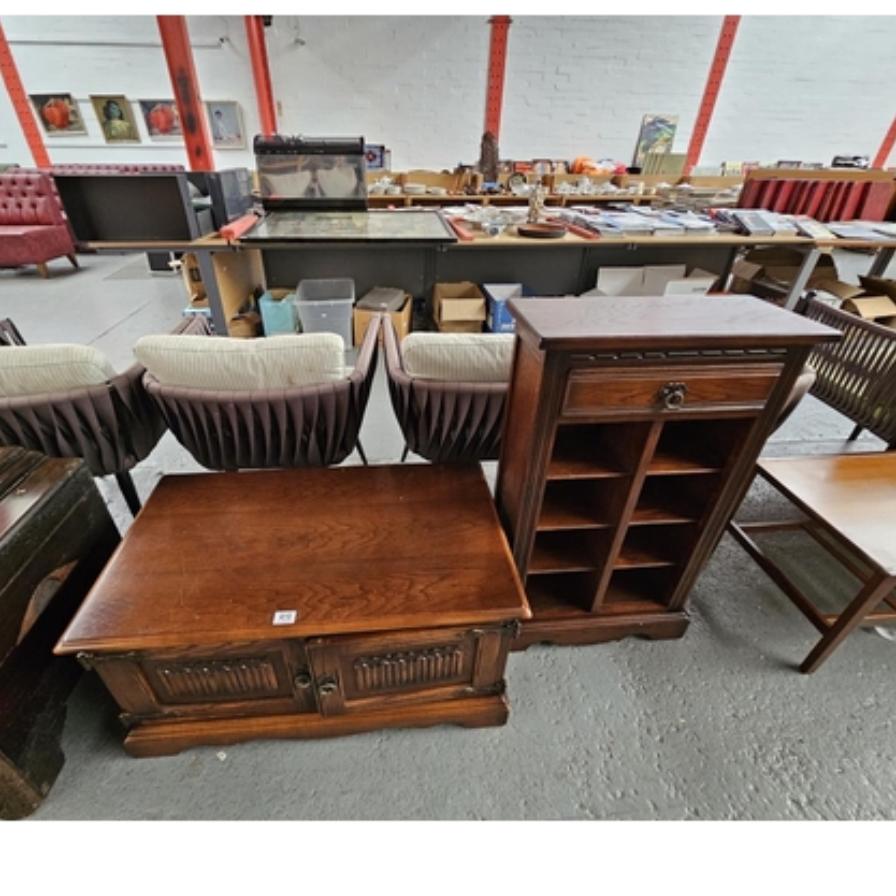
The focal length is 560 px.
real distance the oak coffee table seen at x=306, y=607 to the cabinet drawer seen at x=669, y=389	81.5 centimeters
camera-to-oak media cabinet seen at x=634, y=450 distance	117.0 centimeters
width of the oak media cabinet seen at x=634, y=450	53.6 centimeters
